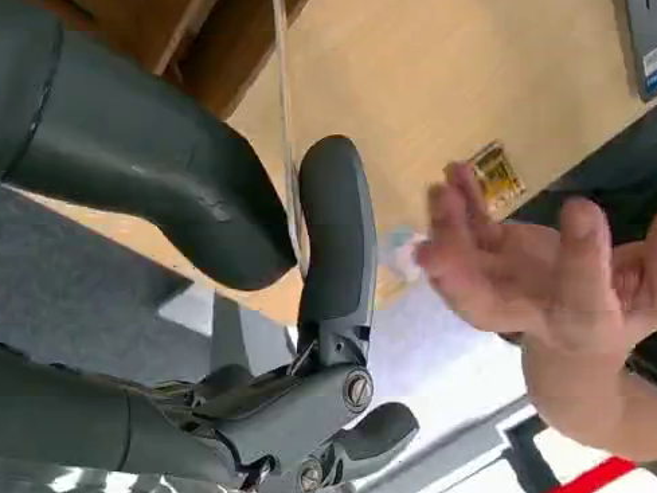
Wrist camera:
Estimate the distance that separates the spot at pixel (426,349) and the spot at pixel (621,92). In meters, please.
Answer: Approximately 1.799 m.
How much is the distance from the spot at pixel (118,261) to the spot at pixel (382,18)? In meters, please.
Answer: Approximately 1.183 m.
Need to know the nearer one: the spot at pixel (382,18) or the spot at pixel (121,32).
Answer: The spot at pixel (121,32).
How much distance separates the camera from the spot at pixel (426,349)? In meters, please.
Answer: Approximately 2.235 m.
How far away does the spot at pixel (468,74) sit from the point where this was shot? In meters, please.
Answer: Approximately 0.445 m.
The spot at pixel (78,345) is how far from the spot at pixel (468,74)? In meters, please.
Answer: Approximately 1.452 m.
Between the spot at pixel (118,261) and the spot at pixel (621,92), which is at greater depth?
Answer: The spot at pixel (118,261).
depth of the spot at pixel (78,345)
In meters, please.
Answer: Approximately 1.586 m.
